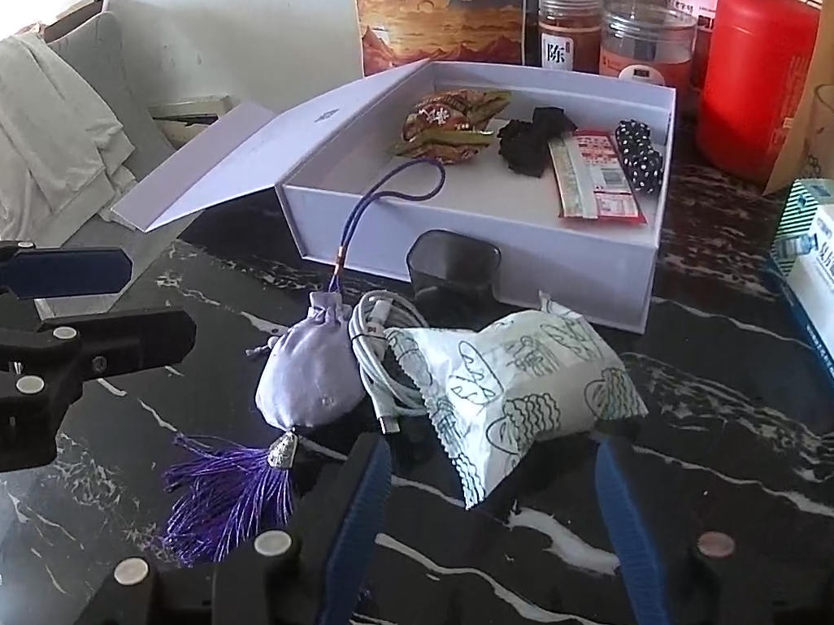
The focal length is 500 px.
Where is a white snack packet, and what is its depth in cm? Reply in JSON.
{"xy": [510, 384], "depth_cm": 18.7}
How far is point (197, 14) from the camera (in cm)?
69.8
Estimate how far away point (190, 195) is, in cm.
39.5
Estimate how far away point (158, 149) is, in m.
0.802
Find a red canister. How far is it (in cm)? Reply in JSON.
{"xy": [763, 32], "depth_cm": 28.0}
